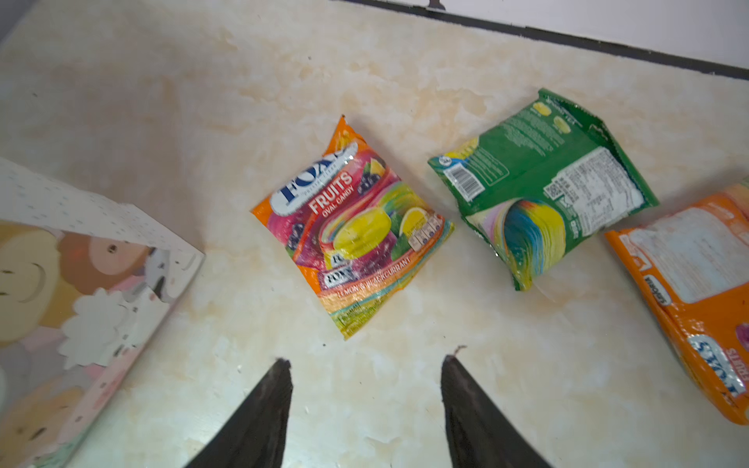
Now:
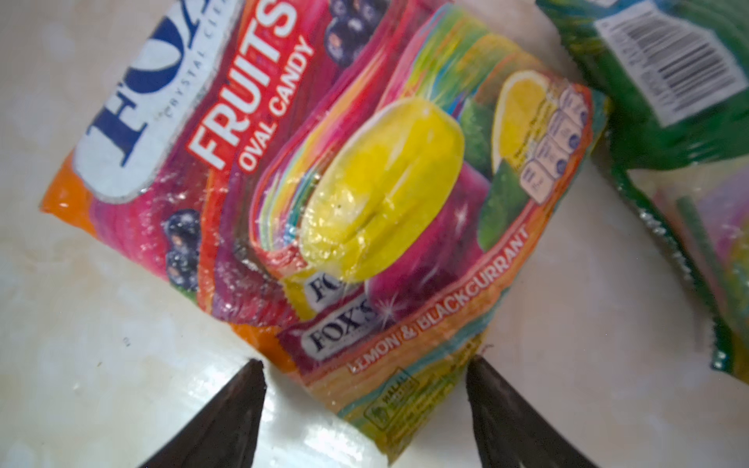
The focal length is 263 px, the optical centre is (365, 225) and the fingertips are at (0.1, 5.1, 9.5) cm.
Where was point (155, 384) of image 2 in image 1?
[284, 307]
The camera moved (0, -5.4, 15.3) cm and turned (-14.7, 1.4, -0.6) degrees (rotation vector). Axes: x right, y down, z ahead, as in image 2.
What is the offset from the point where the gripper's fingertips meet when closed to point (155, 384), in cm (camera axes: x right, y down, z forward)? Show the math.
Same point in image 1: (284, 307)
Lens distortion: small
Without the rotation = (284, 307) rotated by (14.7, -1.4, 0.6) degrees = (280, 237)
Disparity in y = 237 − 384 = -147 px
Pixels from centre = 237 − 225 = 12 px
Depth = (focal length × move down − pixels from centre × move ahead) / disparity = (263 × (-5.4) − 12 × 15.3) / (-147) = (-1420.2 − 183.6) / (-147) = -1603.8 / (-147) = 10.9 cm
Right of the camera ≈ -8.7 cm
Down from the camera ≈ 6.2 cm
From the fingertips = (right, down, depth) − fingertips = (-8.7, 6.2, 10.9) − (0.1, 5.1, 9.5) = (-8.8, 1.1, 1.4) cm
Between the fingers? no
